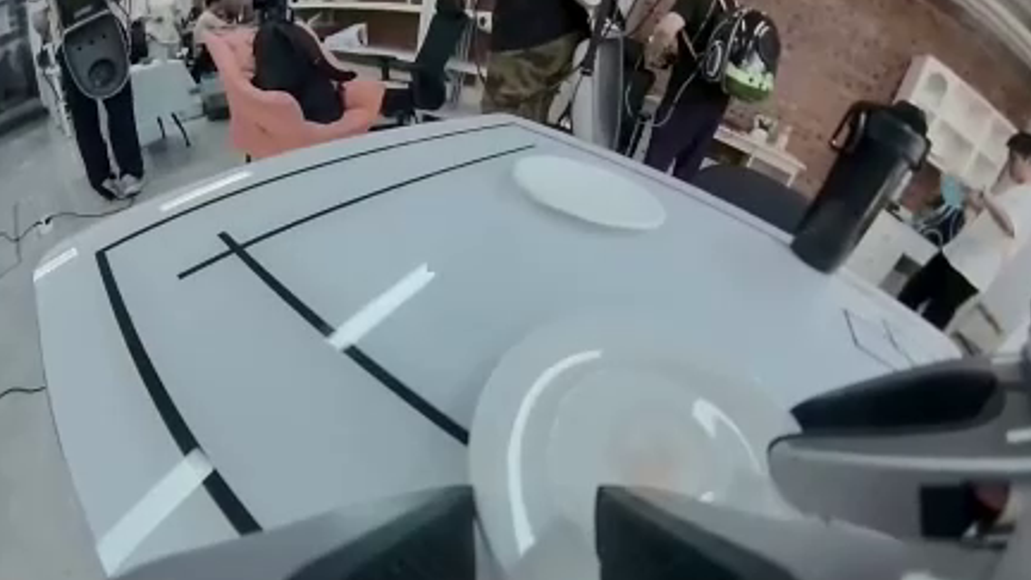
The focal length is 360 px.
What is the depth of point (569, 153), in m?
0.437
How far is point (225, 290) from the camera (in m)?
0.158
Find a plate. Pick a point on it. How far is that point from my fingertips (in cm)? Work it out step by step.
Where the fingertips would meet: at (556, 474), depth ≈ 11.0 cm
Plate: at (581, 189), depth ≈ 34.7 cm
Ahead = object depth - fingertip depth = 34.7 - 11.0 = 23.7 cm
Right of the fingertips ≈ 4.1 cm
Down from the fingertips ≈ -17.3 cm
Distance = √(ahead² + right² + down²) = √(23.7² + 4.1² + (-17.3)²) = 29.6 cm
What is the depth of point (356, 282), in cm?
18.5
